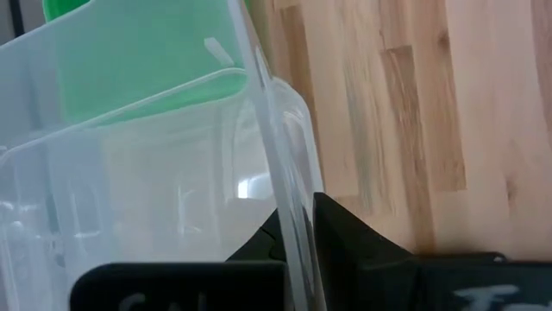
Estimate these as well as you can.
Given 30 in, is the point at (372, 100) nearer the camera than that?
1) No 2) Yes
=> 2
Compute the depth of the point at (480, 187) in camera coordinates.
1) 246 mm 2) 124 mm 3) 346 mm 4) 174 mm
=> 3
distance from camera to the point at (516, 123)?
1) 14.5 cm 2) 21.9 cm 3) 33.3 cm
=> 3
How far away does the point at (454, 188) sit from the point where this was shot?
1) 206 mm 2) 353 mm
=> 2
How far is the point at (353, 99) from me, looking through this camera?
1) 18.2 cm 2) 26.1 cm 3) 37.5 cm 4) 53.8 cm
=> 3
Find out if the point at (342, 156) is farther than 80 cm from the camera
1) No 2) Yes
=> 1
